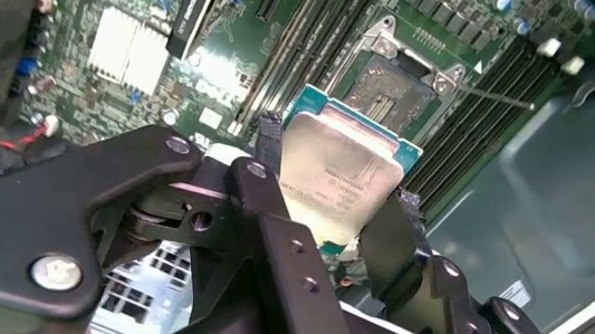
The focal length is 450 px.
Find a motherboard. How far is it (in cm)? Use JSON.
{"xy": [445, 39], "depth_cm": 27.2}
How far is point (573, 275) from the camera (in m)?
0.22
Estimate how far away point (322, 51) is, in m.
0.28
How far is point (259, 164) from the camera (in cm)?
11.4
